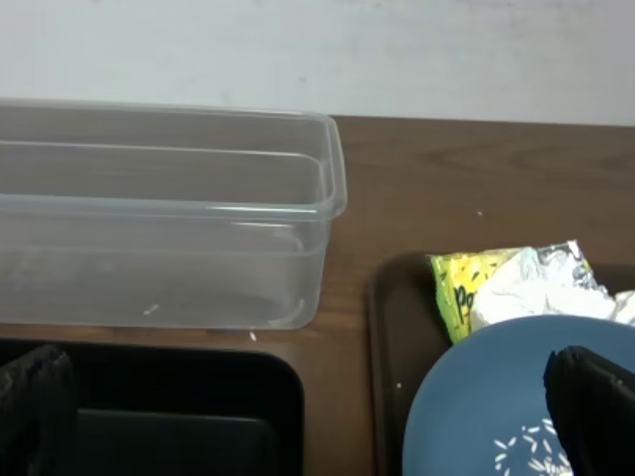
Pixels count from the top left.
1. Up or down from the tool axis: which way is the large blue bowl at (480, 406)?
Down
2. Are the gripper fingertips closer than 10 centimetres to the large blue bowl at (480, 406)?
No
